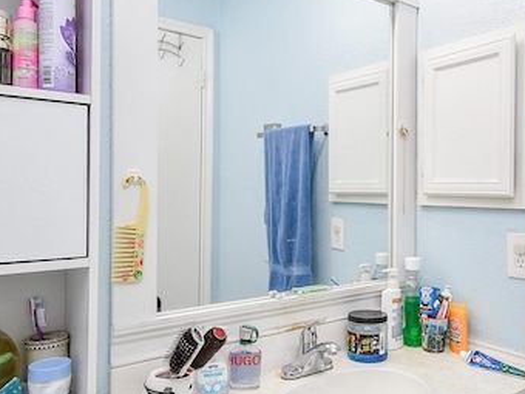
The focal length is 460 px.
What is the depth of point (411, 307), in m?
1.40
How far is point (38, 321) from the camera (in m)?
0.84
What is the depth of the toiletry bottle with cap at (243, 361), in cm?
105.5
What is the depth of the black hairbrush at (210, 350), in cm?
90.4
